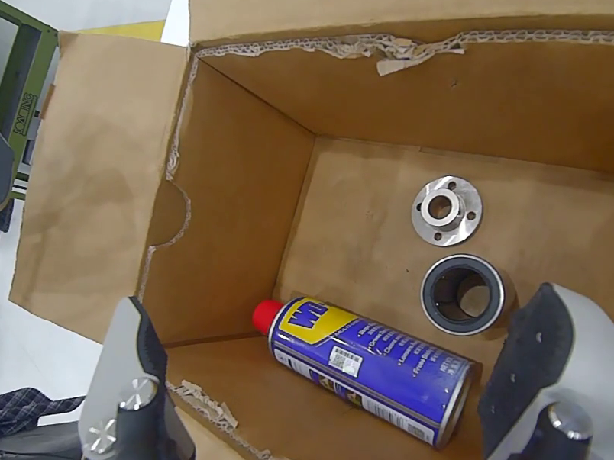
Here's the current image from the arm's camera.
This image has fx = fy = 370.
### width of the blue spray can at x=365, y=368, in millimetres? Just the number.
62

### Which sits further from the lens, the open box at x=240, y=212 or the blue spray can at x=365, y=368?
open box

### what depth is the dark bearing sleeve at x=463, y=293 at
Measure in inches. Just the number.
10.6

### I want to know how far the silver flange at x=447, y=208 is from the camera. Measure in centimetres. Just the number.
29.7

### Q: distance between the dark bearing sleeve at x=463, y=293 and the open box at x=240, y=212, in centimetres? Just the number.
19.7

